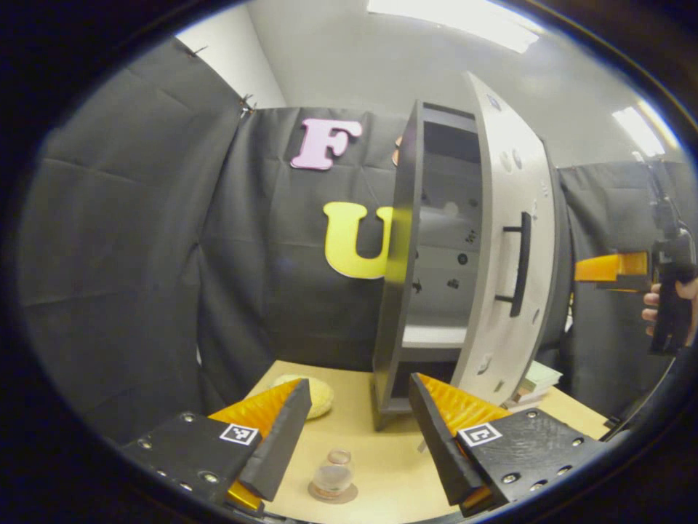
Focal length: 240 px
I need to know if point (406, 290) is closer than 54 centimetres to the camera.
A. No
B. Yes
B
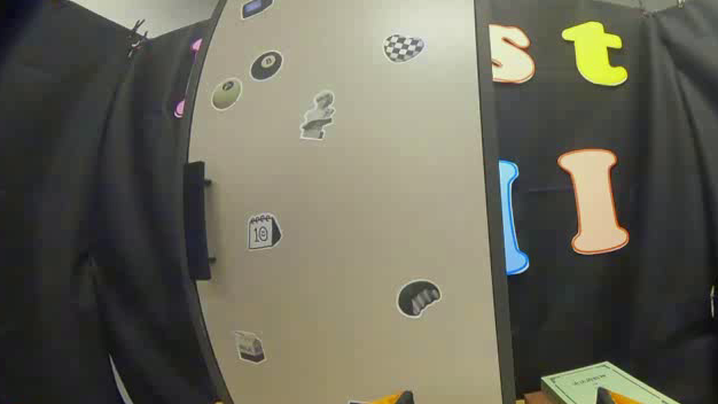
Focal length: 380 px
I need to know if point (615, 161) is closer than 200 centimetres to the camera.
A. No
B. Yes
B
